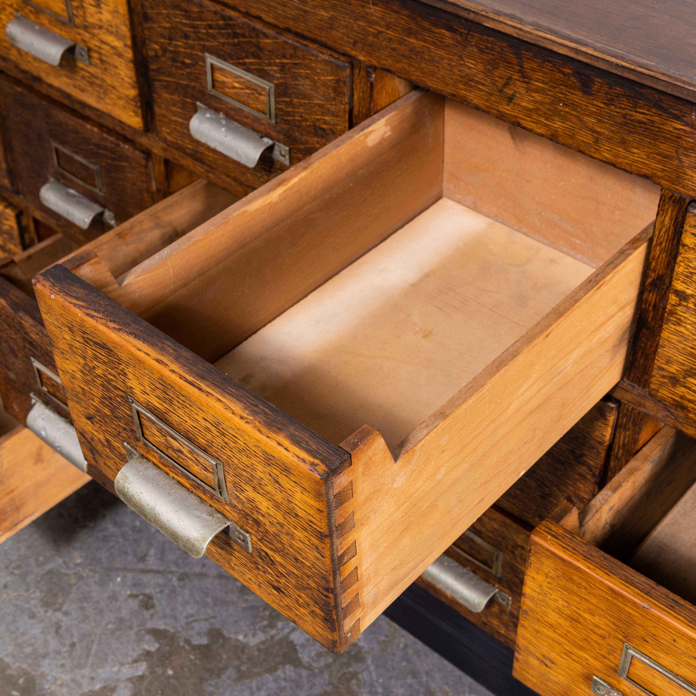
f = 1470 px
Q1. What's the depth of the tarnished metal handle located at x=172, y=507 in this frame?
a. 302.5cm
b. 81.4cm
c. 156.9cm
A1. b

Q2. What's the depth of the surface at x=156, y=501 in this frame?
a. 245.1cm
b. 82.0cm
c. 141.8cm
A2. b

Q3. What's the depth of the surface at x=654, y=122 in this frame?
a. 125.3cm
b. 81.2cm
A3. b

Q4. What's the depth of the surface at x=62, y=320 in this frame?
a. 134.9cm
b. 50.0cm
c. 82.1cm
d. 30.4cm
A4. c

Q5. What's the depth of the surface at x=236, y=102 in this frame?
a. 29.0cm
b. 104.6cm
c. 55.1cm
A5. b

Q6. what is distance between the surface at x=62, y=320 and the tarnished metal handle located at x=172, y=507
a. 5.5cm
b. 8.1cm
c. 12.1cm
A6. c

